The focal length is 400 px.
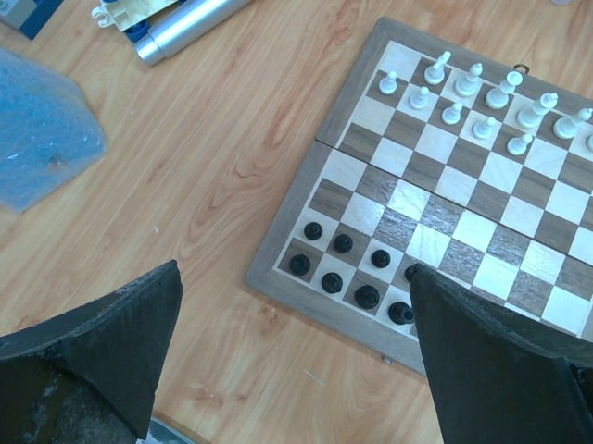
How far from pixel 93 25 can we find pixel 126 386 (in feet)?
1.473

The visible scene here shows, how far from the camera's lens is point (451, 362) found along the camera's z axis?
10.9 centimetres

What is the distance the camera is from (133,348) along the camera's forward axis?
106 millimetres

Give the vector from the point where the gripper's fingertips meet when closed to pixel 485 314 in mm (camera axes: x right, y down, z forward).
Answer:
(46, 4, -53)

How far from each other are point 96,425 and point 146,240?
12.31 inches

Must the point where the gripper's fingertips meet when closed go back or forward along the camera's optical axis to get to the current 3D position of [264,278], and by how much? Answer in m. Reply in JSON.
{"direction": "forward", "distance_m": 0.195}

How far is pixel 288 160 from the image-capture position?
1.278ft

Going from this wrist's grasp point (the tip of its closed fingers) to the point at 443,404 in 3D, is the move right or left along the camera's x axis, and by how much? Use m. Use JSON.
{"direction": "right", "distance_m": 0.043}

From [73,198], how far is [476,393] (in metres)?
0.403

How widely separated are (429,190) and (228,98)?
216 millimetres

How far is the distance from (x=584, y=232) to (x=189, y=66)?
0.402 m

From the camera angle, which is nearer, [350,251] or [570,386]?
[570,386]

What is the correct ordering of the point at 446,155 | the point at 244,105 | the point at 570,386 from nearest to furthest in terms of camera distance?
the point at 570,386
the point at 446,155
the point at 244,105

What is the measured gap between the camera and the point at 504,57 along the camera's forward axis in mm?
398

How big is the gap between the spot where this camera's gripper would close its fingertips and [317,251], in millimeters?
198

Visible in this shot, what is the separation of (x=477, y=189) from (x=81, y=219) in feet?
1.217

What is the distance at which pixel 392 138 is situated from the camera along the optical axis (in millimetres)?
361

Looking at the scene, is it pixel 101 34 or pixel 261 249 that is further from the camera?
pixel 101 34

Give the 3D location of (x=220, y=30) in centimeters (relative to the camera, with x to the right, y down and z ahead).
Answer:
(-7.9, -20.0, 42.0)

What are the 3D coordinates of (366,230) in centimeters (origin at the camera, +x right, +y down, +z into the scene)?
(6.0, 0.8, 34.7)

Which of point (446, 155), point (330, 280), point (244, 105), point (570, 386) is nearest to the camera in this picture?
point (570, 386)

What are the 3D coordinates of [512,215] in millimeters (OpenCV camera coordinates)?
(187, -6, 343)

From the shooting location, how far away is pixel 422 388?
344 mm

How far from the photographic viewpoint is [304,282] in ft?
1.120

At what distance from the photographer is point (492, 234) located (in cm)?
34.1

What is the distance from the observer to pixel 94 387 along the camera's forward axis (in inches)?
3.36

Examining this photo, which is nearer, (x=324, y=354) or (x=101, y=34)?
(x=324, y=354)
